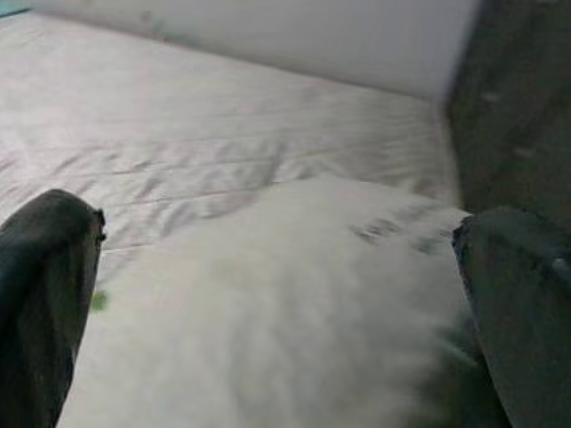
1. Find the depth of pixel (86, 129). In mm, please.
975
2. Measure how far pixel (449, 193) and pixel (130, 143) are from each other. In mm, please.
582
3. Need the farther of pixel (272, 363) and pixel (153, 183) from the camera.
pixel (153, 183)
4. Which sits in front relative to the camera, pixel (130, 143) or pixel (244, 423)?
pixel (244, 423)
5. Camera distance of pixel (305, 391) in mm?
375
